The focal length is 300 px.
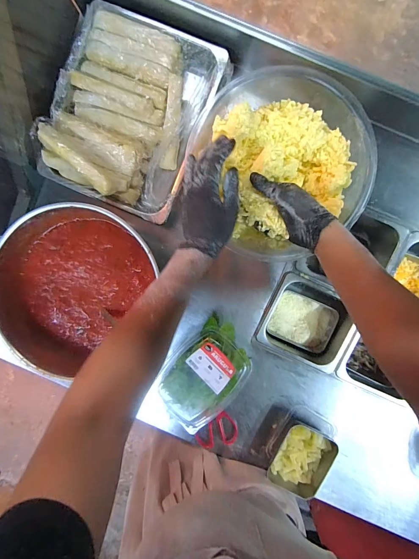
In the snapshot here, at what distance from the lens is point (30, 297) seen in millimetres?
582

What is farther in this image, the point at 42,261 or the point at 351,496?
the point at 351,496

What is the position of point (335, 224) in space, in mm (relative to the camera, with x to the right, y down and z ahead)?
(177, -77, 417)

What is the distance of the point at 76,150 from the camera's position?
509 mm

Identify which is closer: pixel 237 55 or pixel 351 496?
pixel 237 55

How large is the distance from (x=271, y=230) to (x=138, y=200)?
26.4 cm

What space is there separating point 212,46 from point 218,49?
0.040 ft

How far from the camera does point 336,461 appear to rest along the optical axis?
719 millimetres

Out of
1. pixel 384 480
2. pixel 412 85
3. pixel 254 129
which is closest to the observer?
pixel 254 129

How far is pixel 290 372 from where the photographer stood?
0.60 meters

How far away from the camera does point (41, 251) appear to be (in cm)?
56.7

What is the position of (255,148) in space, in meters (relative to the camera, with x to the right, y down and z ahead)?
(0.081, -0.229, 0.522)

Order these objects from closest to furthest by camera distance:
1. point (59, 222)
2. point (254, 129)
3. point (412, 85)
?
point (254, 129) → point (59, 222) → point (412, 85)

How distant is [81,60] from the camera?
0.52 metres

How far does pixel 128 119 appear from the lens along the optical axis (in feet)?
1.75

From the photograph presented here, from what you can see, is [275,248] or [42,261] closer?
[275,248]

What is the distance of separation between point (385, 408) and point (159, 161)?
0.74m

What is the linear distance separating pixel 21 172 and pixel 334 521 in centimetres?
158.2

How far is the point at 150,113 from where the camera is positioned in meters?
0.53

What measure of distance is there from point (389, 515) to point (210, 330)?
55.0 centimetres

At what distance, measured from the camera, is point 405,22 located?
4.043 feet

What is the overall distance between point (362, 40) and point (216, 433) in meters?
1.62

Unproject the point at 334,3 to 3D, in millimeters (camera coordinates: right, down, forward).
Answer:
(504, -1108, 1192)
